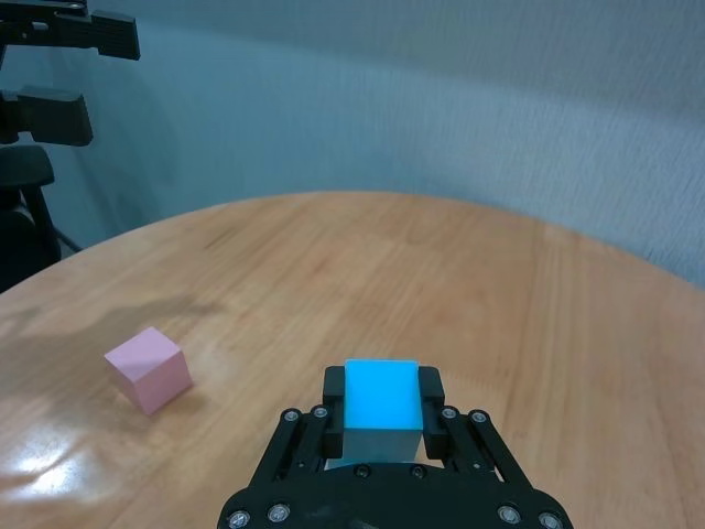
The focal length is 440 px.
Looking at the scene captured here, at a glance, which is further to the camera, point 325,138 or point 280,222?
point 325,138

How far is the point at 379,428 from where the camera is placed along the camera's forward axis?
14.6 centimetres

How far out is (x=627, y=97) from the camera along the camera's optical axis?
1.158 feet

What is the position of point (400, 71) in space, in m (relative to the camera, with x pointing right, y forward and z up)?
(0.053, 0.474, 0.215)

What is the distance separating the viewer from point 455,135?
46.5cm

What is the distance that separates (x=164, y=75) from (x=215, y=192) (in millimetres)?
219

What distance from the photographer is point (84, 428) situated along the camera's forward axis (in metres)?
0.234

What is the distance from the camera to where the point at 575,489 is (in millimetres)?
213

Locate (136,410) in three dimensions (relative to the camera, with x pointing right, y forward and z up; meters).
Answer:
(-0.123, 0.245, -0.081)

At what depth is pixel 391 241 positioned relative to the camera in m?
0.401

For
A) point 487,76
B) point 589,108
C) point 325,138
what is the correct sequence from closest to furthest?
1. point 589,108
2. point 487,76
3. point 325,138

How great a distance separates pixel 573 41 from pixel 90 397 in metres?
0.442

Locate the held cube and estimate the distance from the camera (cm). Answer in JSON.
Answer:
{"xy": [381, 398], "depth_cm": 15.4}

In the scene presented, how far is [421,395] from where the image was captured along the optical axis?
6.03 inches

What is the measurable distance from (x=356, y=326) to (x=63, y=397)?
7.22 inches

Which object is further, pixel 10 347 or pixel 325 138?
pixel 325 138

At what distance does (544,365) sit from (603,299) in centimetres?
10.0

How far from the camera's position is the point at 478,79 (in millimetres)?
424

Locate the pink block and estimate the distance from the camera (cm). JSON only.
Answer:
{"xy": [149, 367], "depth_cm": 23.2}
